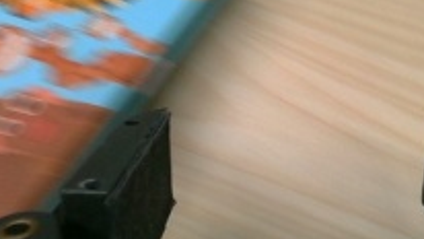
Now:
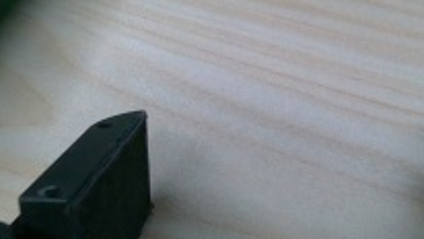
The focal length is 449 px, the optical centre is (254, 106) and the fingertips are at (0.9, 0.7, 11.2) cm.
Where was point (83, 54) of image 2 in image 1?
[259, 71]
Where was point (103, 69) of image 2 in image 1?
[275, 84]
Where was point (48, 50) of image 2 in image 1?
[230, 66]
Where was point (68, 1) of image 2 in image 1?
[246, 26]
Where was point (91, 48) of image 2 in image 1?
[265, 66]
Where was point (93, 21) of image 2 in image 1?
[266, 45]
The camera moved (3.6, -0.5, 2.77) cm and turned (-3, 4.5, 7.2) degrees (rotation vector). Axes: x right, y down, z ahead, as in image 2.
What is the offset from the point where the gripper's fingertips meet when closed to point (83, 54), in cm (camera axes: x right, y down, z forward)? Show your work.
Match in image 1: (259, 71)
Lens distortion: small
Corrected for the turn = (259, 71) rotated by (3, -4.5, -7.2) degrees = (218, 49)
Disparity in x = 218 − 83 = 135 px
Pixels from centre = 218 − 254 = -36 px
Depth = (focal length × move right − pixels from centre × move ahead) ÷ disparity = (449 × 3.6 − (-36) × 2.77) ÷ 135 = (1616.4 − (-99.72)) ÷ 135 = 1716.12 ÷ 135 = 12.7 cm
Right of the camera = (x − centre x) × depth ÷ focal length = (83 − 254) × 12.7 ÷ 449 = -4.8 cm
Down from the camera = (y − centre y) × depth ÷ focal length = (54 − 106) × 12.7 ÷ 449 = -1.5 cm
Offset = (right, down, depth) − fingertips = (-4.8, -1.5, 12.7) − (0.9, 0.7, 11.2) = (-5.7, -2.2, 1.5) cm
Would the fingertips close on that exact spot? no
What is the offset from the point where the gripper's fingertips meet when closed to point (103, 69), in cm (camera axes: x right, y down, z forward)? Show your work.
Match in image 1: (275, 84)
Lens distortion: small
Corrected for the turn = (275, 84) rotated by (3, -4.5, -7.2) degrees = (235, 60)
Disparity in x = 235 − 103 = 132 px
Pixels from centre = 235 − 254 = -19 px
Depth = (focal length × move right − pixels from centre × move ahead) ÷ disparity = (449 × 3.6 − (-19) × 2.77) ÷ 132 = (1616.4 − (-52.63)) ÷ 132 = 1669.03 ÷ 132 = 12.6 cm
Right of the camera = (x − centre x) × depth ÷ focal length = (103 − 254) × 12.6 ÷ 449 = -4.2 cm
Down from the camera = (y − centre y) × depth ÷ focal length = (69 − 106) × 12.6 ÷ 449 = -1.0 cm
Offset = (right, down, depth) − fingertips = (-4.2, -1.0, 12.6) − (0.9, 0.7, 11.2) = (-5.1, -1.7, 1.4) cm
Would the fingertips close on that exact spot? no
